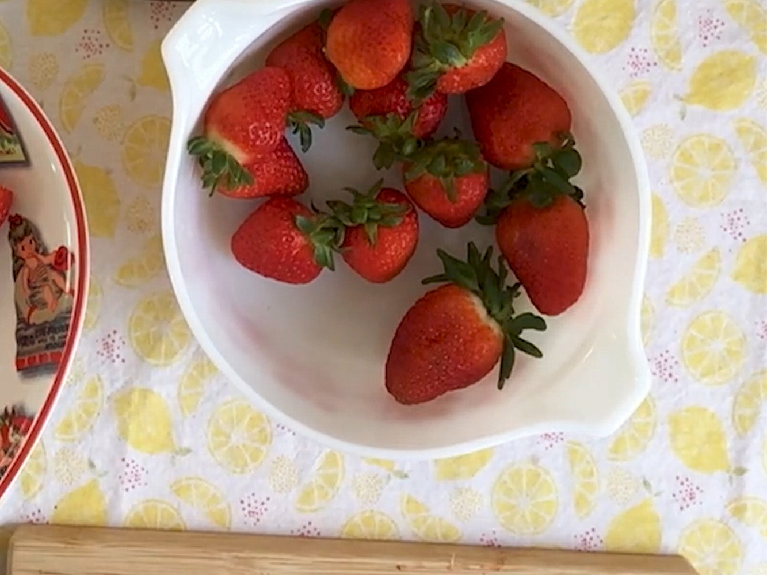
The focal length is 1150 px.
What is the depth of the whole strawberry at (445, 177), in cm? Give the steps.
Opposite edges: (450, 137), (451, 228)
True size ≈ 5.1 cm
Apparent size = √((451 − 450)² + (228 − 137)²) = 91 px
Depth = focal length × true size ÷ apparent size = 1150 × 5.1 ÷ 91 = 64.5 cm
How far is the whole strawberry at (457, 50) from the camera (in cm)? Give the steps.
Opposite edges: (412, 50), (507, 50)
True size ≈ 5.1 cm
Apparent size = 507 − 412 = 95 px
Depth = focal length × true size ÷ apparent size = 1150 × 5.1 ÷ 95 = 61.7 cm
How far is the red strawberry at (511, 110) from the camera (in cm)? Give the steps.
Opposite edges: (481, 151), (560, 94)
True size ≈ 5.4 cm
Apparent size = √((560 − 481)² + (151 − 94)²) = 97 px
Depth = focal length × true size ÷ apparent size = 1150 × 5.4 ÷ 97 = 64.0 cm
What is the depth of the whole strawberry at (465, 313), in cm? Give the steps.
Opposite edges: (397, 327), (547, 327)
True size ≈ 8.4 cm
Apparent size = 547 − 397 = 150 px
Depth = focal length × true size ÷ apparent size = 1150 × 8.4 ÷ 150 = 64.4 cm
